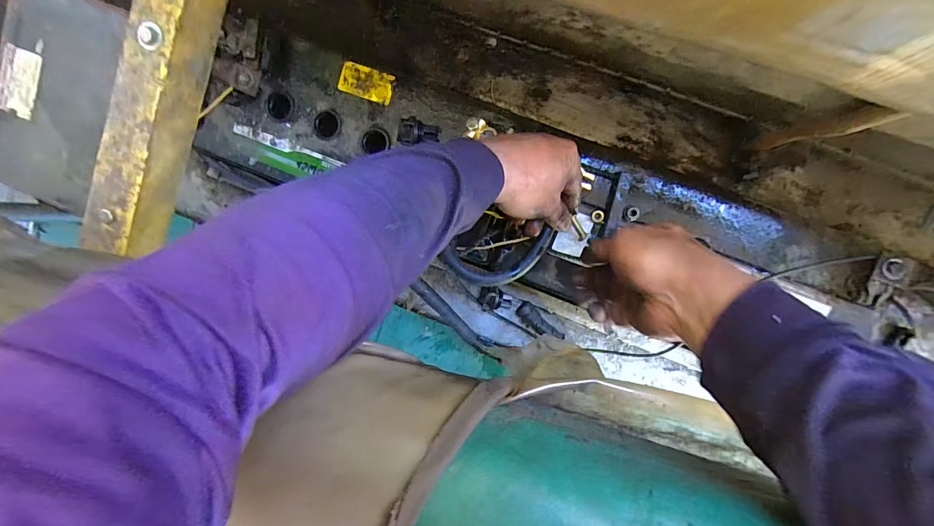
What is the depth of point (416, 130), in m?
0.418
